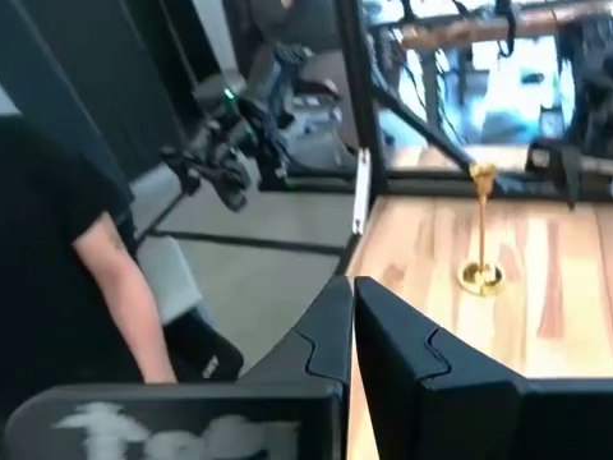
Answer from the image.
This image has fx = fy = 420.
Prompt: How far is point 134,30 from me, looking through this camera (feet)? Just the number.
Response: 8.9

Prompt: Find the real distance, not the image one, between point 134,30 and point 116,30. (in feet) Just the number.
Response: 0.4

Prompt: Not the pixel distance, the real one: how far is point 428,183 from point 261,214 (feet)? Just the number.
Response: 5.5

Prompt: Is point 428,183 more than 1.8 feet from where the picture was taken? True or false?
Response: true

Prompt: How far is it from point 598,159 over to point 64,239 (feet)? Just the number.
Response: 2.6

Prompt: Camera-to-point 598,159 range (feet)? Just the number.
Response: 1.6

